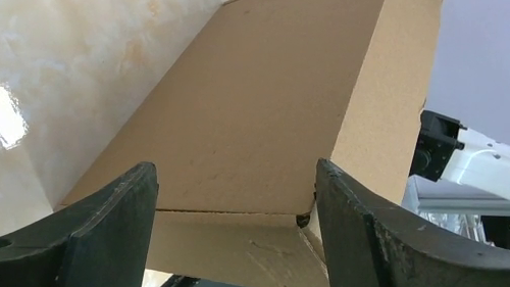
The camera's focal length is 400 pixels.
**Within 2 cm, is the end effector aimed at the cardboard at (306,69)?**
Nope.

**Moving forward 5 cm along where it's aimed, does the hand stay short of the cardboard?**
Yep.

